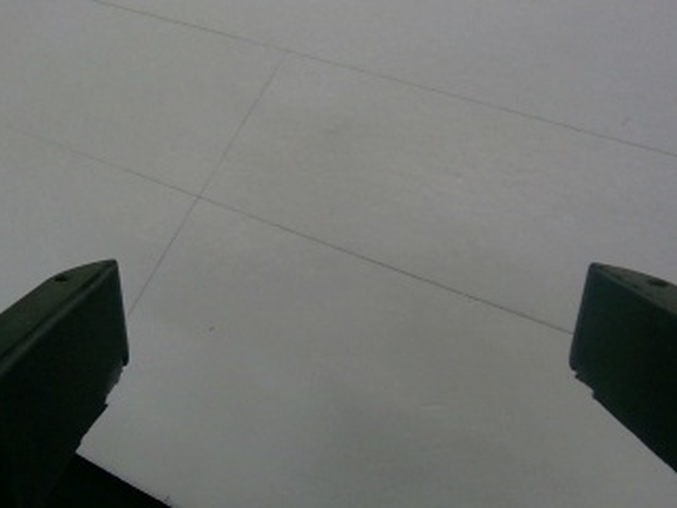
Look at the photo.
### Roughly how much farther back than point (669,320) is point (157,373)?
9.4 cm.

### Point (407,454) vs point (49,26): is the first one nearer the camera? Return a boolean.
True

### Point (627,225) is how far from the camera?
19.4 cm.

